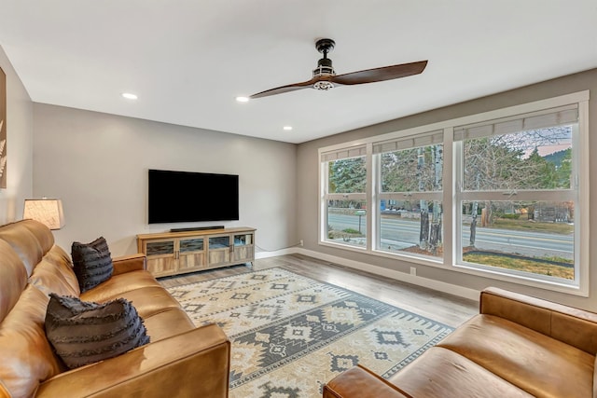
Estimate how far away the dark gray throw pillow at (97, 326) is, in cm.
103.6
